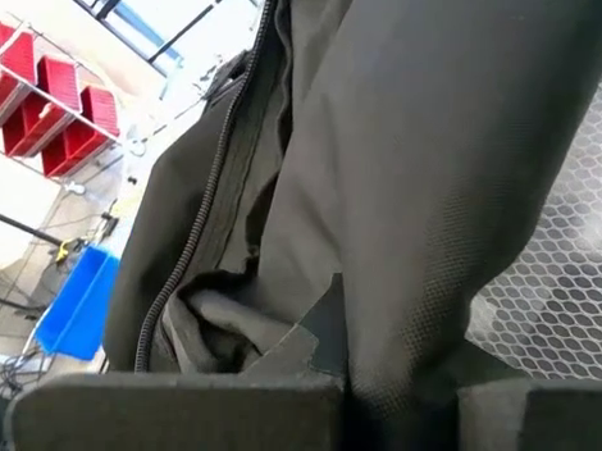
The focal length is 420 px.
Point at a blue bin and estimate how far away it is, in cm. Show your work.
Location: (71, 327)
Opposite edges: (58, 353), (115, 257)
Span in the image = √((115 - 58)² + (353 - 257)²) = 112 px
True span ≈ 56.3 cm
Depth = focal length × true span / span in the image = 420 × 56.3 / 112 = 211.1 cm
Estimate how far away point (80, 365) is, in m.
2.325
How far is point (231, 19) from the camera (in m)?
3.217
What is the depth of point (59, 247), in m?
3.194
